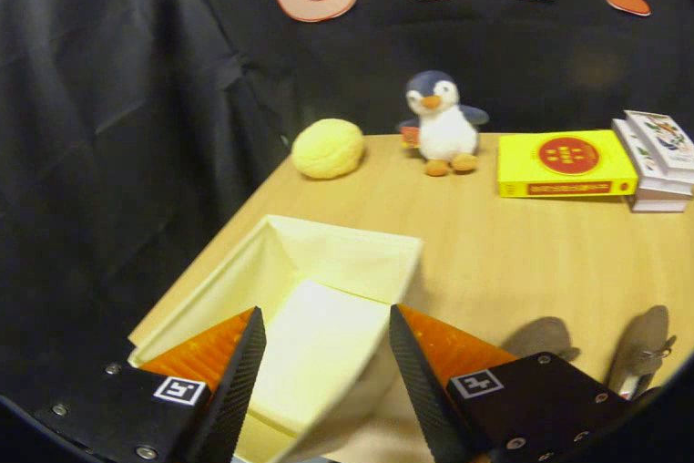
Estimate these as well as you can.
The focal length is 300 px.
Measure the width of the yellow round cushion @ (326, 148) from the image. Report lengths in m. ~0.160 m
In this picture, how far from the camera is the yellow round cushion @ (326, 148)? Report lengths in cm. ~61.4 cm
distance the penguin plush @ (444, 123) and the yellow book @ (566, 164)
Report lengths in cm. ~25.1 cm
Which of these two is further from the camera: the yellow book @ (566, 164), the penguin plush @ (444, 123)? The penguin plush
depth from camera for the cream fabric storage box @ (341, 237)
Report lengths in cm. ~29.1 cm
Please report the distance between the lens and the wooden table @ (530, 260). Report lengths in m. ~0.333 m
